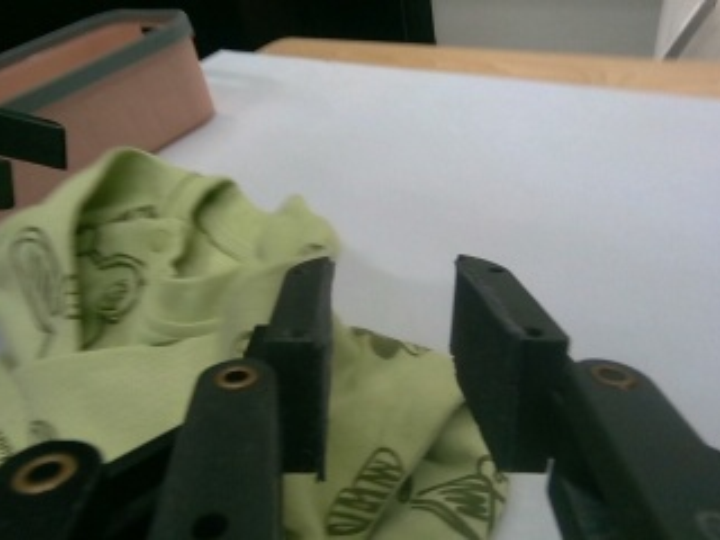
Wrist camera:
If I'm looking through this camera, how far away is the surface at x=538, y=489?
about 161 mm
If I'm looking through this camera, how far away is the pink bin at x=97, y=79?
about 364 mm
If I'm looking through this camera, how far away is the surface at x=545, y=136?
about 315 mm
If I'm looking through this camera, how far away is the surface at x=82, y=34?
about 502 mm
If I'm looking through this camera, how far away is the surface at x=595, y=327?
about 203 mm
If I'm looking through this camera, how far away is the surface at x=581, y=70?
about 415 mm
